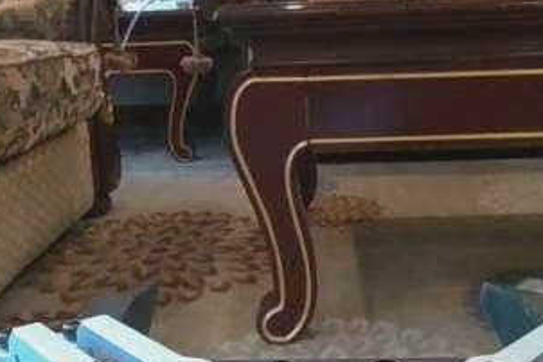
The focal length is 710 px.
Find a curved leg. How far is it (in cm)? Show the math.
Location: (272, 157)
Opposite edges: (262, 83), (294, 339)
Span in the image = √((294 - 262)² + (339 - 83)²) = 258 px
True span ≈ 39.8 cm
Distance from the camera = focal length × true span / span in the image = 710 × 39.8 / 258 = 109.5 cm
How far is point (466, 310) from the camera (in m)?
1.179
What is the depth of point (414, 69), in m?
1.006
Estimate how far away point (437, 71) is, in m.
1.004
